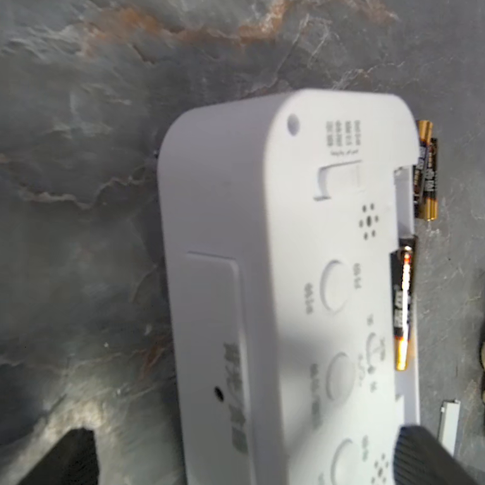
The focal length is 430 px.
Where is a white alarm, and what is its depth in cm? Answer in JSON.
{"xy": [284, 173], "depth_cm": 9.1}
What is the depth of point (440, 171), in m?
0.265
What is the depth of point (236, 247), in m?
0.095
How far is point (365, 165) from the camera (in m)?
0.111
